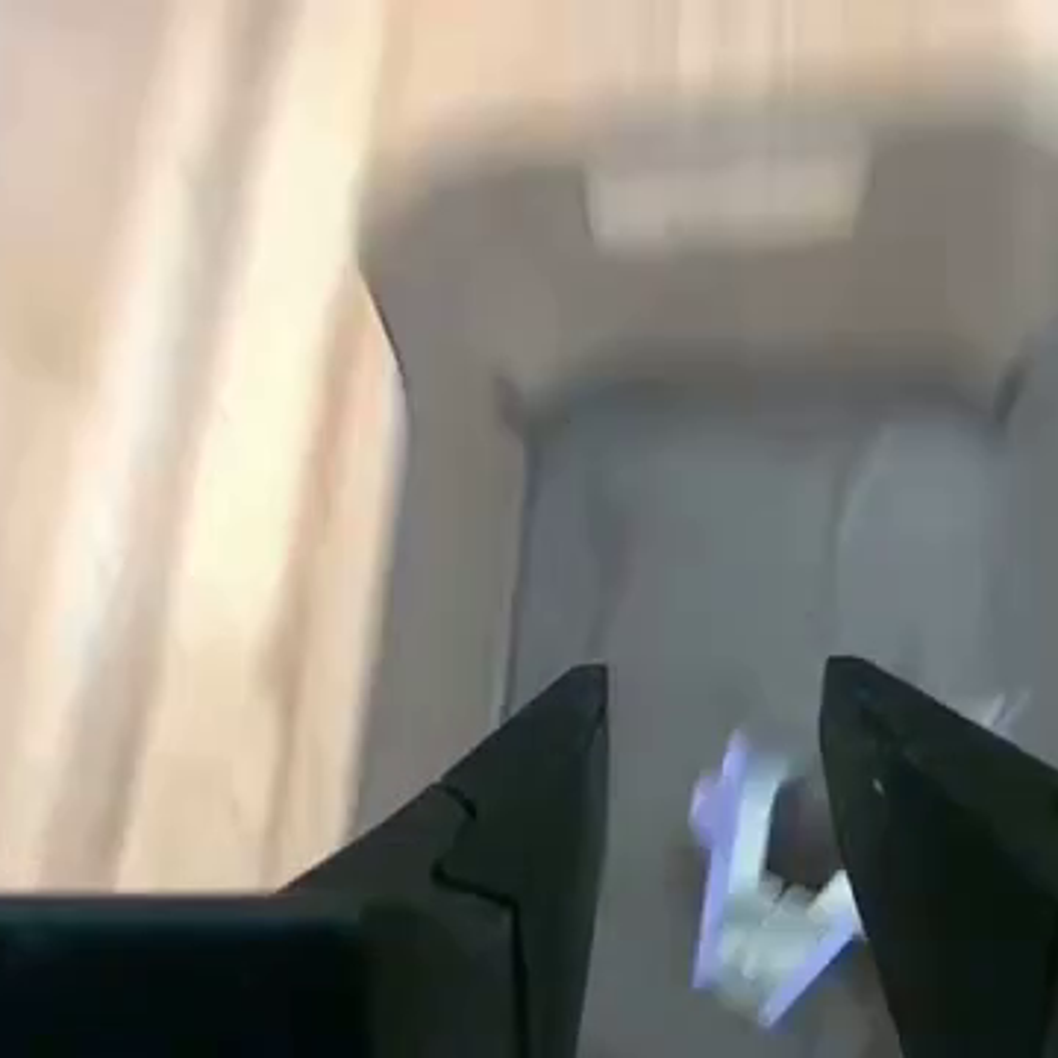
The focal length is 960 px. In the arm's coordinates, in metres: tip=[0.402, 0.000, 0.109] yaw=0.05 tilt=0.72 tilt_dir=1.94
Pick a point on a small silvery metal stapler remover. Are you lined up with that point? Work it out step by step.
Small silvery metal stapler remover: pixel (756, 883)
Spot straight below the gripper: (802, 772)
Error right in the picture ≈ -0.010 m
Error up in the picture ≈ -0.024 m
Picture right, in the arm's axes = (cos(yaw), sin(yaw)) = (cos(0.05), sin(0.05)) = (0.999, 0.050)
Picture up, in the arm's axes = (-sin(yaw), cos(yaw)) = (-0.050, 0.999)
Move = error right × picture right + error up × picture up = -0.010 × (0.999, 0.050) + (-0.024) × (-0.050, 0.999) = (-0.009, -0.024) m
Goal = tip + move = (0.402, 0.000) + (-0.009, -0.024) = (0.393, -0.024) m
Length of the move = √((-0.009)² + (-0.024)²) = 0.026 m
Lined up (within 0.02 m)? 0.026 ≥ 0.02, so no
